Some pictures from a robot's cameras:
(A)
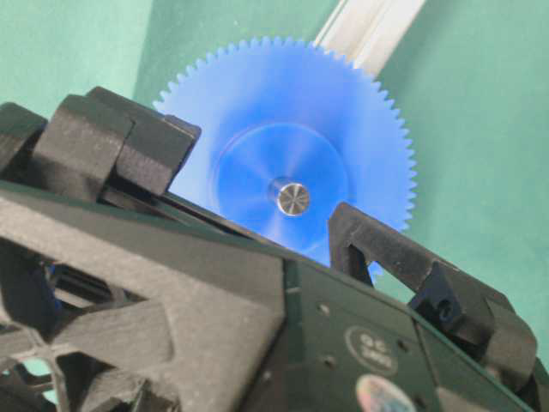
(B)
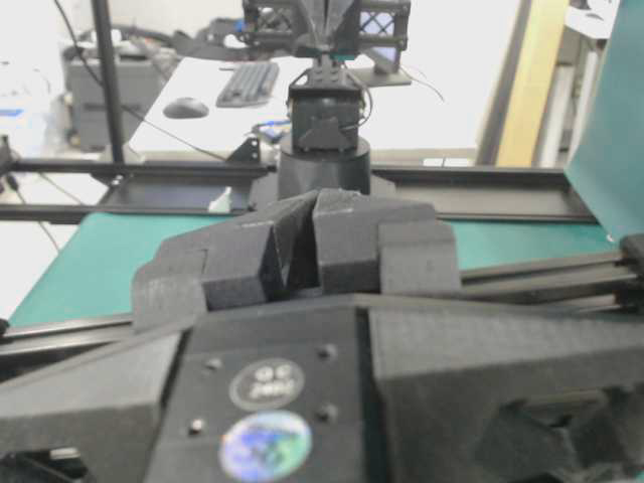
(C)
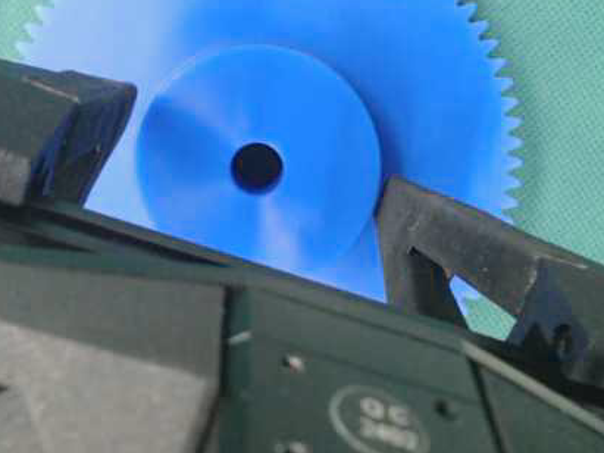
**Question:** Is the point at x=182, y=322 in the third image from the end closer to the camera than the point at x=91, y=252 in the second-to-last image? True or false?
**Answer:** True

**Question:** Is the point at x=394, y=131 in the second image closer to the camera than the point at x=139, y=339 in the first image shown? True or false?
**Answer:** False

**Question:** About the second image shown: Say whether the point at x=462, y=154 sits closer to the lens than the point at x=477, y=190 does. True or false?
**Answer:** False

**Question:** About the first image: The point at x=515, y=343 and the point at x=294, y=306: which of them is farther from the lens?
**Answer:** The point at x=515, y=343

